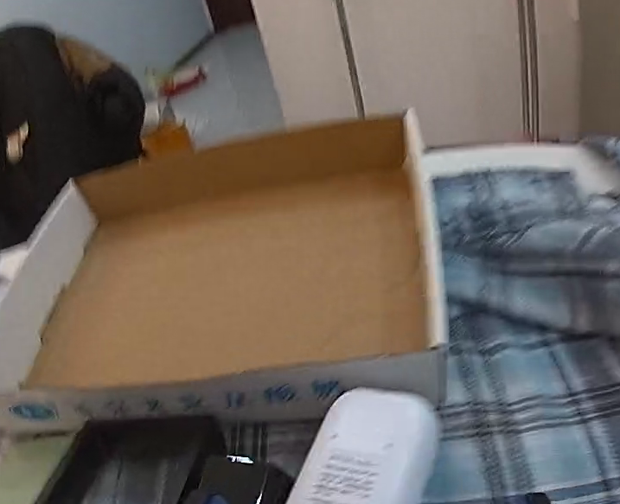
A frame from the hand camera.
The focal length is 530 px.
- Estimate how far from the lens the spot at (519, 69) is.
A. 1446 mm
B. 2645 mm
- A
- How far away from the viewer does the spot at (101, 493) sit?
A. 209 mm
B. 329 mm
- A
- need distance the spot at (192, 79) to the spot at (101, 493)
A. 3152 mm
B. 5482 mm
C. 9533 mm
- A
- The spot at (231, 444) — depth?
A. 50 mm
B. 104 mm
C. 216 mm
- C
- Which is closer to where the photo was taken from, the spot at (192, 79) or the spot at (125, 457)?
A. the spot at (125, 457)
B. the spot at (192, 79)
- A
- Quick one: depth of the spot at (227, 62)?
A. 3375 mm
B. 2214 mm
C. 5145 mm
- A
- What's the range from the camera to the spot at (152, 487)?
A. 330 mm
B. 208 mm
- B
